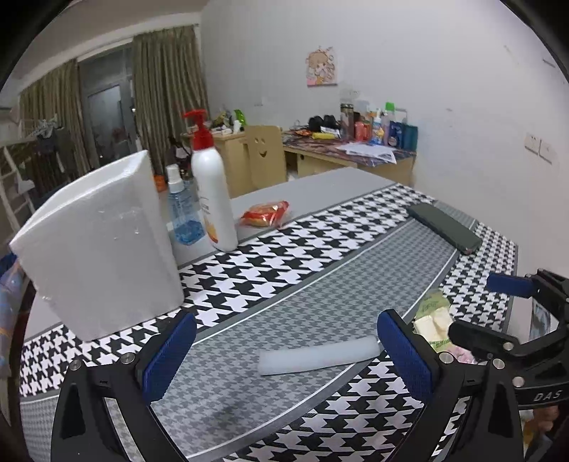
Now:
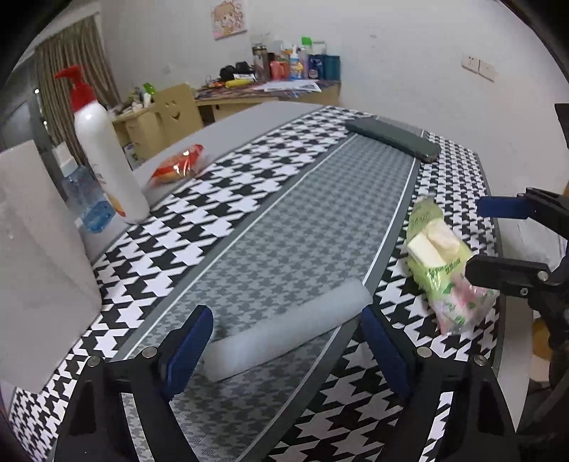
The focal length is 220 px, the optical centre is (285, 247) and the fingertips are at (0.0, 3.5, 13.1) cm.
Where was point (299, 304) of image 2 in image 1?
[331, 343]
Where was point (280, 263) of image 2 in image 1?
[327, 313]
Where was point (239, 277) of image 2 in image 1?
[297, 315]
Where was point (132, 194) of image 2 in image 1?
[226, 228]
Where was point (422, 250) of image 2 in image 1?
[424, 327]
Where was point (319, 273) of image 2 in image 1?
[351, 327]
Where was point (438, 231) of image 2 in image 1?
[441, 316]
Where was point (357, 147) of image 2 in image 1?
[411, 233]
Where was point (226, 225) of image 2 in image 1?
[296, 276]
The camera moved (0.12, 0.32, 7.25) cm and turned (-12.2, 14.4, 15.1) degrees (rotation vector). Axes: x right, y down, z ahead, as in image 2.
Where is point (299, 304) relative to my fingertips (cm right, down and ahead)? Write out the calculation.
Same point in image 1: (331, 343)
Lens distortion: too large to triangulate
Depth by eye ≈ 13.8 cm
Right of the camera = (x - centre x) * depth / focal length = (299 - 285) * 13.8 / 220 = 0.9 cm
Down from the camera = (y - centre y) * depth / focal length = (304 - 247) * 13.8 / 220 = 3.6 cm
Offset = (right, down, depth) - fingertips = (0.9, 3.6, 13.8) - (0.0, 3.5, 13.1) = (0.9, 0.1, 0.7) cm
Between the fingers? maybe
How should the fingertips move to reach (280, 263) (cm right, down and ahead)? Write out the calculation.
Same point in image 1: (327, 313)
Lens distortion: small
With the camera's turn undone = (327, 313) rotated by (12.2, -14.4, -15.1) degrees = (280, 258)
Parallax in y = 258 - 263 = -5 px, too small to triangulate
Depth by eye ≈ 16.1 cm
Right of the camera = (x - centre x) * depth / focal length = (280 - 285) * 16.1 / 220 = -0.4 cm
Down from the camera = (y - centre y) * depth / focal length = (263 - 247) * 16.1 / 220 = 1.2 cm
Offset = (right, down, depth) - fingertips = (-0.4, 1.2, 16.1) - (0.0, 3.5, 13.1) = (-0.4, -2.3, 3.0) cm
Between the fingers? no
